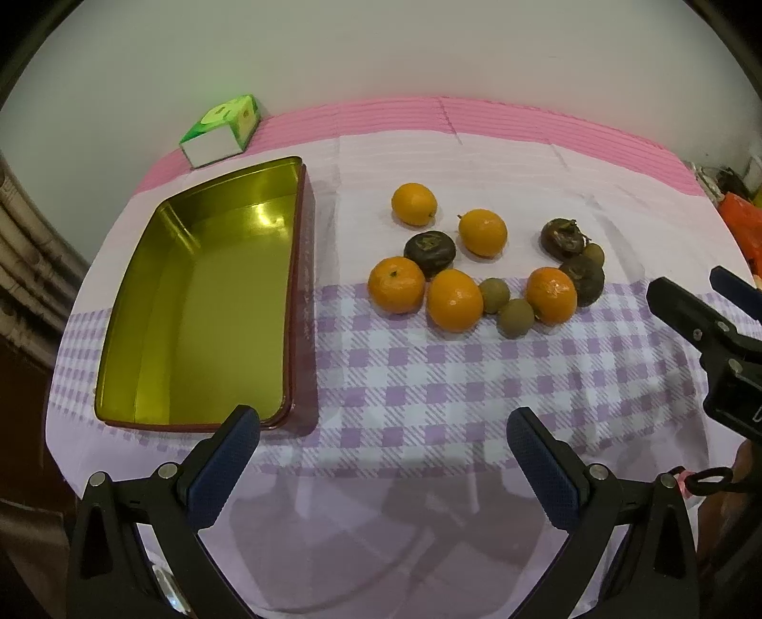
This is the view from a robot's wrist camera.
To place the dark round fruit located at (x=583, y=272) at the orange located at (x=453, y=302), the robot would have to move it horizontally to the left in the image.
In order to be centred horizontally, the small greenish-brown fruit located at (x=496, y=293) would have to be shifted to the left.
